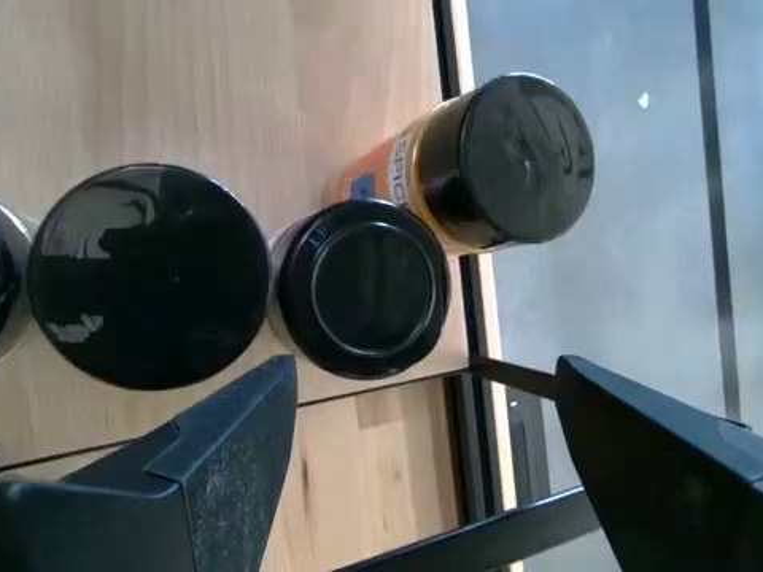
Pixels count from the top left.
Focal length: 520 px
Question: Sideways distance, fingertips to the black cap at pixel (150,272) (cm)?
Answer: It comes to 5.4 cm to the left.

